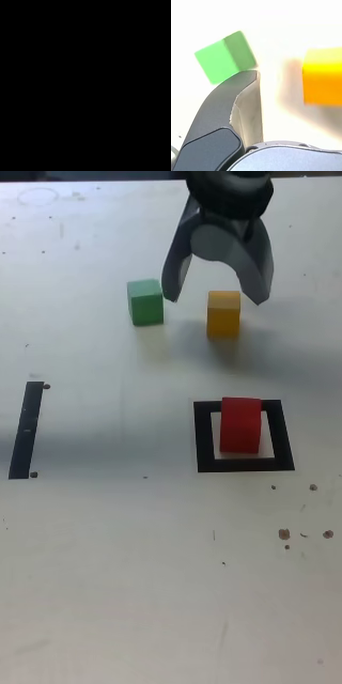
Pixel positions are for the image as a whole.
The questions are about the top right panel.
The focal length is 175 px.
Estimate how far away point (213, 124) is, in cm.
7.6
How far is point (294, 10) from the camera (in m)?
0.159
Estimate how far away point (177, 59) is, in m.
0.239
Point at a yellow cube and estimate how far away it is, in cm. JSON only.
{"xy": [329, 77], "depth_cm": 13.6}
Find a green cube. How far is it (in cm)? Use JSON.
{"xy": [225, 57], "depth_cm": 16.1}
